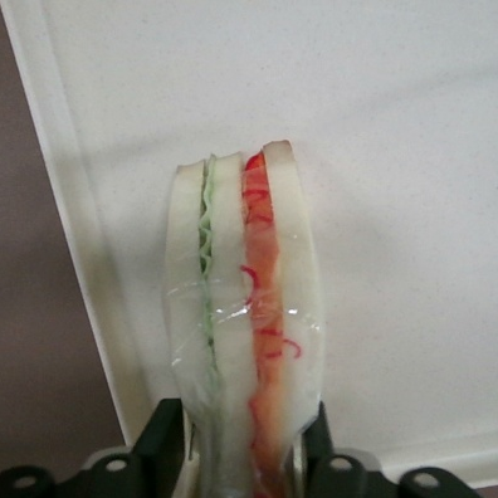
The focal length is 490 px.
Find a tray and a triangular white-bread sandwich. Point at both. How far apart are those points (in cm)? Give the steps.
Tray: pixel (475, 113), depth: about 19.4 cm
Triangular white-bread sandwich: pixel (244, 312), depth: about 13.7 cm
Gap in the image plane: about 11.5 cm
Depth gap = 19.4 - 13.7 = 5.7 cm
Distance = sqrt(gap in the image plane^2 + depth gap^2) = sqrt(11.5^2 + 5.7^2) = 12.8 cm
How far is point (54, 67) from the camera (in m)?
0.19
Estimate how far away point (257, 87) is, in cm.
19.3
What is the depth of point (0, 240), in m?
0.21
